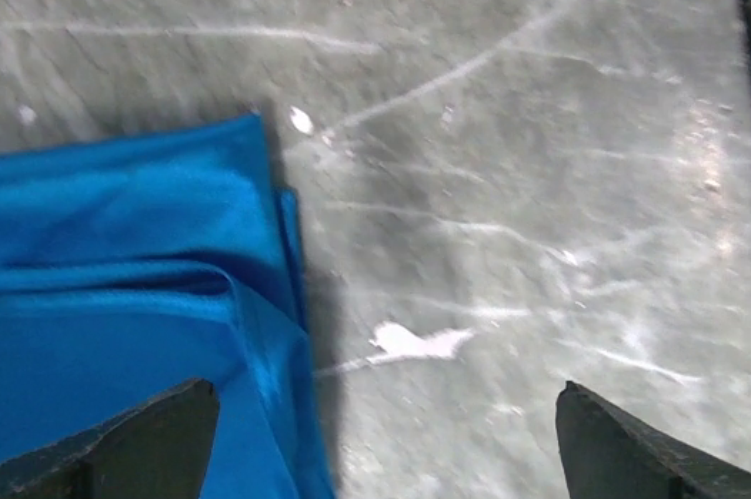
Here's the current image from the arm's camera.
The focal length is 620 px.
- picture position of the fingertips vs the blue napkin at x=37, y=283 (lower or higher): lower
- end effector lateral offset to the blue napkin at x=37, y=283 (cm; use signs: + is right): -12.6
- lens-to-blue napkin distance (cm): 21.7
